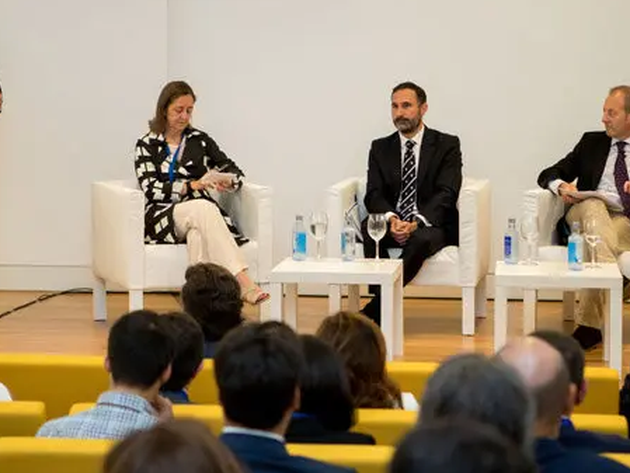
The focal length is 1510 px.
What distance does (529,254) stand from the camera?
24.0ft

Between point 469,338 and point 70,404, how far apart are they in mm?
3464

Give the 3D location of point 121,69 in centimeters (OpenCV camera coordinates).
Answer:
(-117, -101, 908)

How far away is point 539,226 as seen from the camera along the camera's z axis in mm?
7852

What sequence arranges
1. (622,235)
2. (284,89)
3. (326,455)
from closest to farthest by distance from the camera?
1. (326,455)
2. (622,235)
3. (284,89)

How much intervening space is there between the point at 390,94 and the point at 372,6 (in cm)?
54

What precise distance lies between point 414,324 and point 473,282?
25.5 inches

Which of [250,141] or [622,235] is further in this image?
[250,141]

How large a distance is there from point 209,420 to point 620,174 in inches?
193

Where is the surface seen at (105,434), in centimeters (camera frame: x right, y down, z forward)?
(-48, 46, 346)

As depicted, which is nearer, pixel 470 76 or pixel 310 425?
pixel 310 425

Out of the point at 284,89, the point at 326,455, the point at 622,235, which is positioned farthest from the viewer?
the point at 284,89

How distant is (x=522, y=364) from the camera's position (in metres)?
2.98

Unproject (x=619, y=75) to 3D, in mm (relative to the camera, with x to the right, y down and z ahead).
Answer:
(1797, -954, 8998)

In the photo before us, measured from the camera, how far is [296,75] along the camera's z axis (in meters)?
9.18

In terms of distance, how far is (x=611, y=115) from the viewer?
7.95 metres

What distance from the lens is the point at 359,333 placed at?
385cm

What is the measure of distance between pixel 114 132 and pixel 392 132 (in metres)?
1.69

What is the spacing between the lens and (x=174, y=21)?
920 cm

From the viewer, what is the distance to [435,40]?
9076 mm

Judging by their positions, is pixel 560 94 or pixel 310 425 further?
pixel 560 94

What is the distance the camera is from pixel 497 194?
9.13m

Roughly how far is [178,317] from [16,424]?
1.89ft
